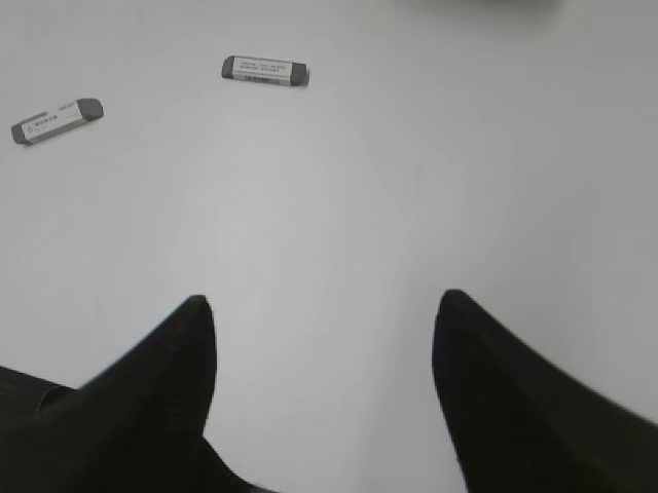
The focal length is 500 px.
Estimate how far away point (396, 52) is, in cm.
38.3
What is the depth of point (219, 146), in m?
0.38
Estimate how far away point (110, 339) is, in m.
0.36
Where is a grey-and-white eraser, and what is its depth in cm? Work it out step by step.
Pixel: (48, 123)
Endpoints: (14, 137), (100, 103)
Size in pixels = sqrt((100 - 14)^2 + (137 - 103)^2) = 92 px
Real size ≈ 6.5 cm
Distance from the camera = focal length * real size / size in pixels = 500 * 6.5 / 92 = 35.3 cm
